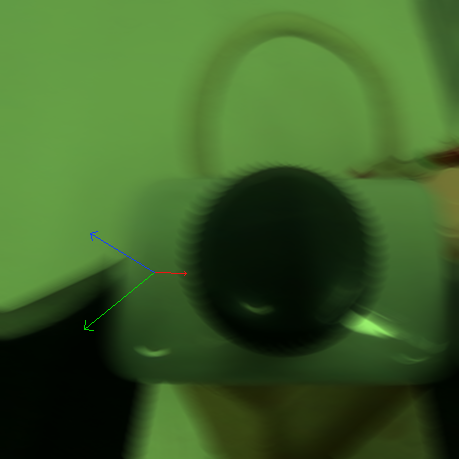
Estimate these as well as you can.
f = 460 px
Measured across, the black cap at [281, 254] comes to 0.036 m.
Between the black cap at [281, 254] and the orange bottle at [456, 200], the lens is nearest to the black cap.
